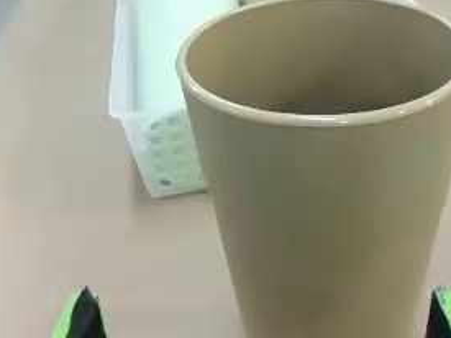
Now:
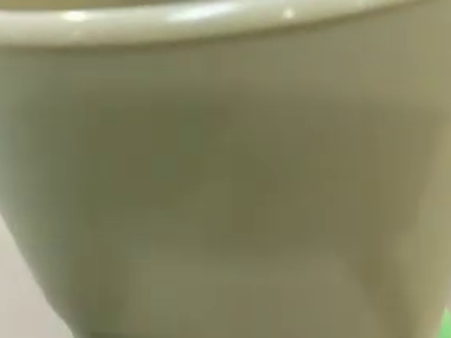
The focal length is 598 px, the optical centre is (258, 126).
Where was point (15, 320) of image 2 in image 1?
[57, 284]
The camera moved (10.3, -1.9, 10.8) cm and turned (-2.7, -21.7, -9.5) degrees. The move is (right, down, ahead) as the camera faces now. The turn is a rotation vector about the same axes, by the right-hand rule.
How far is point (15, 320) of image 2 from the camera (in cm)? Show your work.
Same point in image 1: (57, 284)
Lens distortion: too large to triangulate
Depth by eye ≈ 22.9 cm
